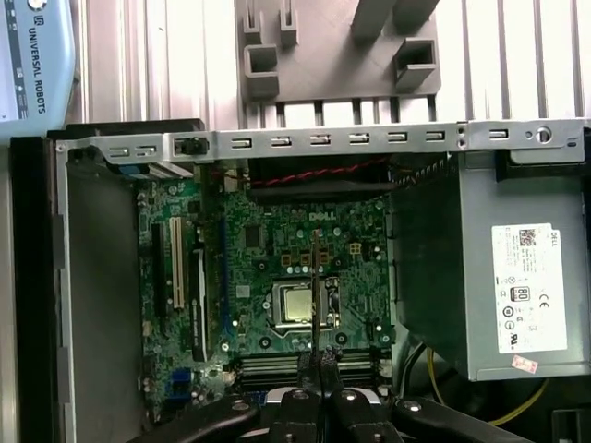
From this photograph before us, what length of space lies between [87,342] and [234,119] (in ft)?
0.80

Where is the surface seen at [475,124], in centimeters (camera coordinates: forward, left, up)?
(20.9, -10.4, 5.9)

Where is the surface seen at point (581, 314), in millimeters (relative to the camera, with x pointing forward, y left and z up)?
(222, -176, -54)

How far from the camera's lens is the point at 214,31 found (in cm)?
38.1

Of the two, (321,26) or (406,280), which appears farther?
(321,26)

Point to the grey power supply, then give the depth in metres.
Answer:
(490,276), 0.222 metres

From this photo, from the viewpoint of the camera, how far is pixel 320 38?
374mm

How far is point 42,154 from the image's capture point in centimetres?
20.4

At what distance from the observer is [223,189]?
1.181 feet

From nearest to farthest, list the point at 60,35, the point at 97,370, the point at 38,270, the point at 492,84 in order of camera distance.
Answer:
the point at 38,270
the point at 97,370
the point at 60,35
the point at 492,84

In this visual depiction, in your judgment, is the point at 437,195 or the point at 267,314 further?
the point at 267,314

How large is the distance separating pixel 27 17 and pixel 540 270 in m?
0.47

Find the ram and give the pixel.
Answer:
(316, 276)

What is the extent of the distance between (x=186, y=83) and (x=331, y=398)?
354 mm

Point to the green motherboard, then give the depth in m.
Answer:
[268, 248], 0.358 m

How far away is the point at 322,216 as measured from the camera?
36.3 centimetres

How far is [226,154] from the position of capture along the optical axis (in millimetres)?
204

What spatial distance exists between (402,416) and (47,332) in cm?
19.4

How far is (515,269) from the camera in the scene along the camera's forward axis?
222mm

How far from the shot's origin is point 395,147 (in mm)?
208
